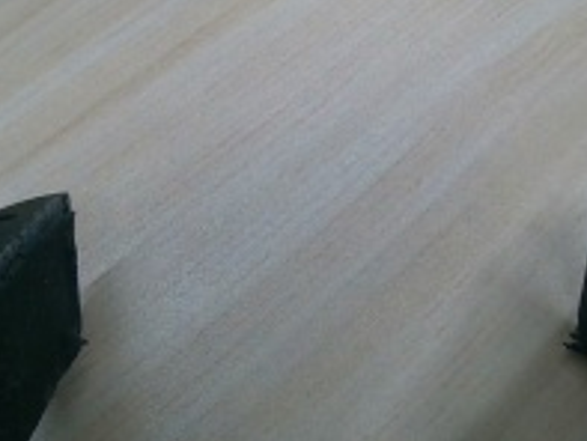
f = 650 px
farther from viewpoint the surface at x=430, y=147 vs the surface at x=287, y=406 = surface at x=430, y=147
the surface at x=233, y=296 z-depth (mm) = 109
viewer distance to the surface at x=299, y=433 (mm) = 100
camera range to the surface at x=123, y=397 (mm) = 101
